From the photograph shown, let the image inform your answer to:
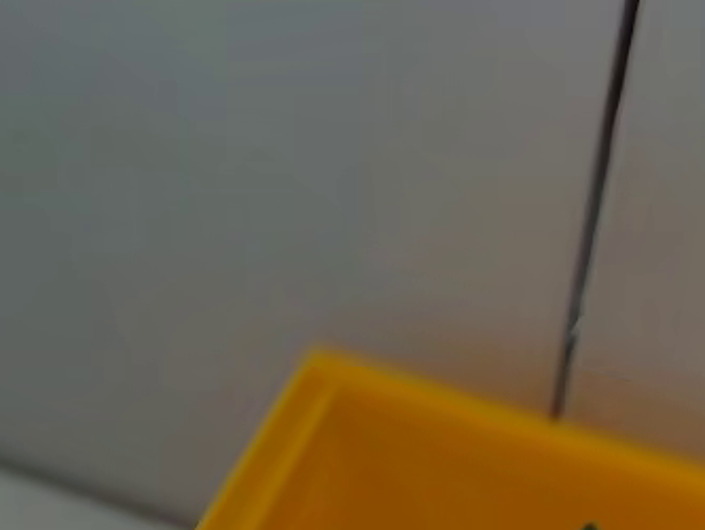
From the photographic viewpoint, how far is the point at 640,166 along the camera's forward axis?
1.169 ft

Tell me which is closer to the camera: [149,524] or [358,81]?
[358,81]

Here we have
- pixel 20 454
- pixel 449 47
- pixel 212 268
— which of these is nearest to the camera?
pixel 449 47

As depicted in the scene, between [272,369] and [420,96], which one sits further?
[272,369]

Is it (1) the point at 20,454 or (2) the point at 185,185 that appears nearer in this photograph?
(2) the point at 185,185

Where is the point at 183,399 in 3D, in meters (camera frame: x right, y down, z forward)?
(-0.060, 0.048, 0.453)

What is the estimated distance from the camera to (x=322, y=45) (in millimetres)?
361

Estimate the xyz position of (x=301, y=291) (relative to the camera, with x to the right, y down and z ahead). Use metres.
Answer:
(-0.016, 0.009, 0.412)

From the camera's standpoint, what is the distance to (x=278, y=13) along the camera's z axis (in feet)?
1.18

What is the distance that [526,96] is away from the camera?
352 mm

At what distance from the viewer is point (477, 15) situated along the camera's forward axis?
1.125 ft

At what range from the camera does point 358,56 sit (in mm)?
359

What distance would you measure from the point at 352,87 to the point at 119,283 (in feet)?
0.39

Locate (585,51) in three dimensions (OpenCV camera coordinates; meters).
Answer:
(0.061, -0.056, 0.340)

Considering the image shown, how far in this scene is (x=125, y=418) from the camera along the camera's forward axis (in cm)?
46.8

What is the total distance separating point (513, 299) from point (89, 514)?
0.18 m

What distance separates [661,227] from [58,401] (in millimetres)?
231

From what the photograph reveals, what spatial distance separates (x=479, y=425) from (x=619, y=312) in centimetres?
5.3

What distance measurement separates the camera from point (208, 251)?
414 millimetres

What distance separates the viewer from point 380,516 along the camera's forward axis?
400mm

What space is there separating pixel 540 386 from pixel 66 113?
0.17 m

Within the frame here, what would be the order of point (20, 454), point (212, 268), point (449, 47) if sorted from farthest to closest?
point (20, 454) > point (212, 268) > point (449, 47)

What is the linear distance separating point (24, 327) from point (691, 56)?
0.823 ft
